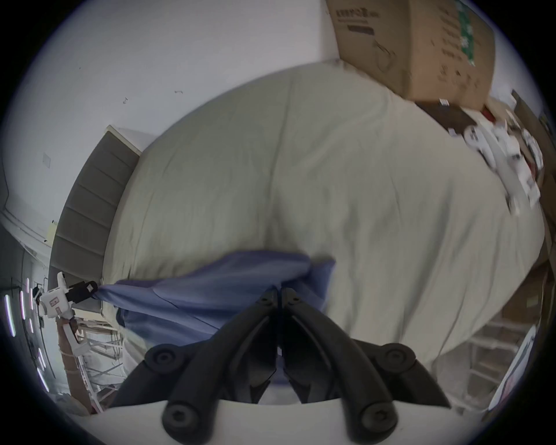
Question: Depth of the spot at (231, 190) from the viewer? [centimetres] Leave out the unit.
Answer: 34.3

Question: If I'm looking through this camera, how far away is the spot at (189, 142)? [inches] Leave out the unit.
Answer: 21.2

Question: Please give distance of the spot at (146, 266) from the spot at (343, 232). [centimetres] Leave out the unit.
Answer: 50.4

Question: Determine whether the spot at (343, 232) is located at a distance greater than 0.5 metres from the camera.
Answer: Nope

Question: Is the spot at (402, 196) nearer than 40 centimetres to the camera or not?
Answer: Yep

